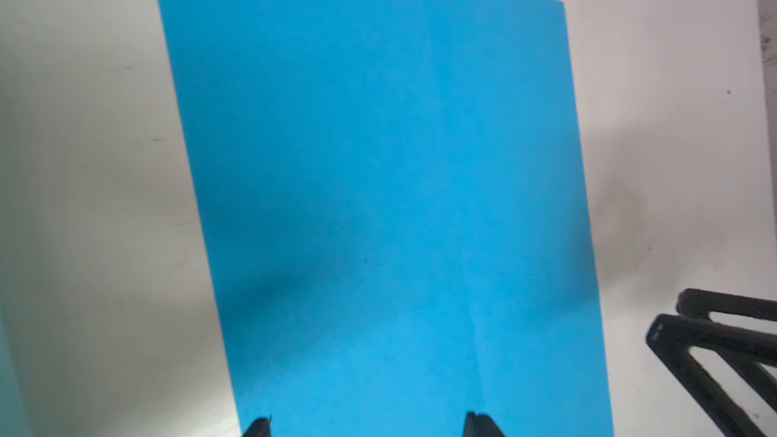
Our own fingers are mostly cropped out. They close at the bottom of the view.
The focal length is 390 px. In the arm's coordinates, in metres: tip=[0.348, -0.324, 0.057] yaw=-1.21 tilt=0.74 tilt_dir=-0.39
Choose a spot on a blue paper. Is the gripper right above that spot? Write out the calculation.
Blue paper: pixel (379, 105)
Going straight down, the gripper lands at: (303, 375)
Offset right in the image ≈ 0.031 m
Offset up in the image ≈ 0.094 m
Image right, in the arm's axes = (cos(yaw), sin(yaw)) = (cos(-1.21), sin(-1.21)) = (0.353, -0.936)
Image up, in the arm's axes = (-sin(yaw), cos(yaw)) = (0.936, 0.353)
Move = offset right × image right + offset up × image up = 0.031 × (0.353, -0.936) + 0.094 × (0.936, 0.353) = (0.099, 0.004) m
Target = tip + move = (0.348, -0.324) + (0.099, 0.004) = (0.447, -0.320) m
Length of the move = √(0.099² + 0.004²) = 0.099 m
Lined up (within 0.02 m)? 0.099 ≥ 0.02, so no
